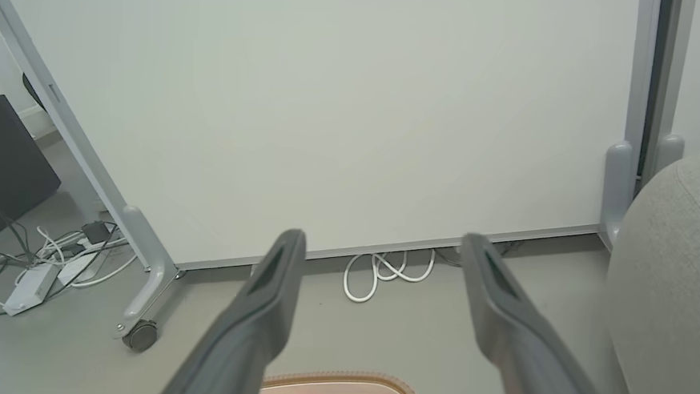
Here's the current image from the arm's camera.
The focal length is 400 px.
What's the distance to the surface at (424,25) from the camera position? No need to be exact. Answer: I'd estimate 58 centimeters.
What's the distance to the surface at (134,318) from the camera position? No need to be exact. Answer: I'd estimate 81 centimeters.
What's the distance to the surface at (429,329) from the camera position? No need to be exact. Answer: I'd estimate 68 centimeters.
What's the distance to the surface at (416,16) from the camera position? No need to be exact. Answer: I'd estimate 57 centimeters.
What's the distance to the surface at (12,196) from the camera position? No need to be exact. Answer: I'd estimate 169 centimeters.
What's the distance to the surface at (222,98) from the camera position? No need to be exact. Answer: I'd estimate 70 centimeters.
